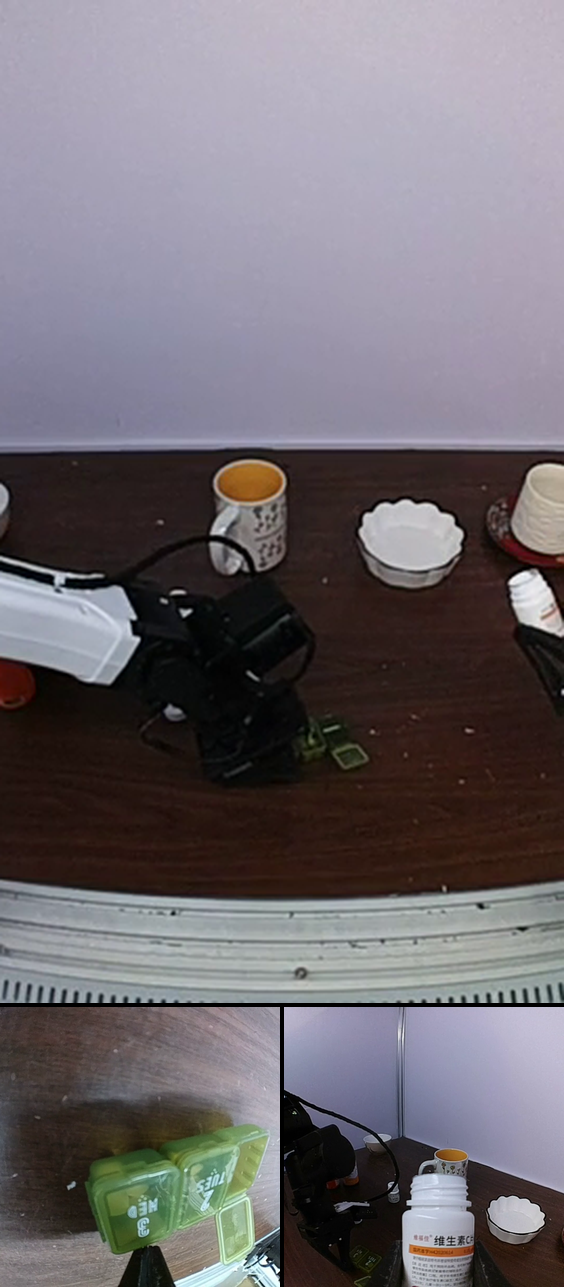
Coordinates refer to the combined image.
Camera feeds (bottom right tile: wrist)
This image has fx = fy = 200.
> If I want the fingers aimed exactly at the white plastic bottle at [438, 1231], how do I shift them without going forward? Report lengths in mm.
left: 0 mm / up: 25 mm
